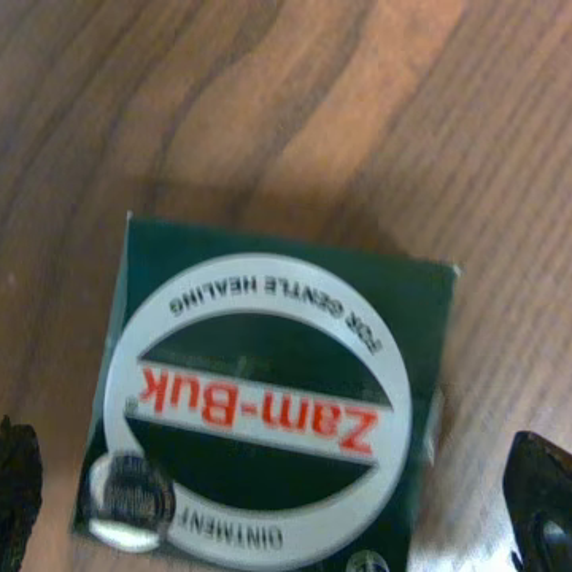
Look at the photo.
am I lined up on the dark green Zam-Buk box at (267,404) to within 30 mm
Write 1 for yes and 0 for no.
1
